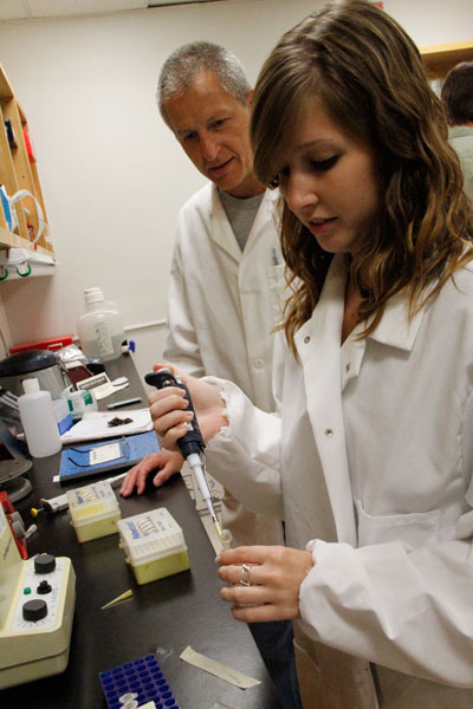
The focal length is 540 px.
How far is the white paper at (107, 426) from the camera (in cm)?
186.5
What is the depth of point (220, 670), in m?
0.796
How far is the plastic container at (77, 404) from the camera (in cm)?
212.5
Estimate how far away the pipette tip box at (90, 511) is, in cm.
119.4
